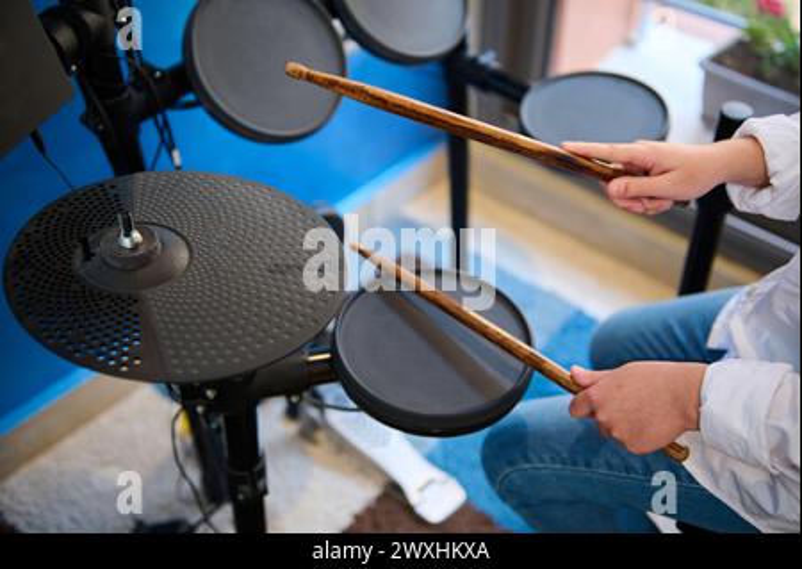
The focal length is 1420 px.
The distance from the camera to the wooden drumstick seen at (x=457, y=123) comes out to 125 cm.
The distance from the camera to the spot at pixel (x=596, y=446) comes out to 134 cm.
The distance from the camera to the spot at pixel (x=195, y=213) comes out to 125 cm.
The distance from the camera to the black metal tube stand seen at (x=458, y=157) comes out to 179 cm.
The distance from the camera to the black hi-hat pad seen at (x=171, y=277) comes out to 119 cm.
